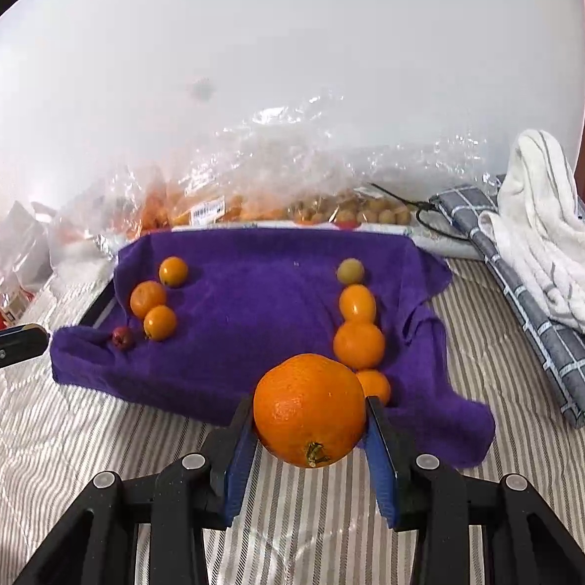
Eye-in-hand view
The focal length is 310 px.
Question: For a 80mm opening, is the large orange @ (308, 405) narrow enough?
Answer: Yes

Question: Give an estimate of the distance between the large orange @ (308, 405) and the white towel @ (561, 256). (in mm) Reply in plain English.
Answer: 273mm or so.

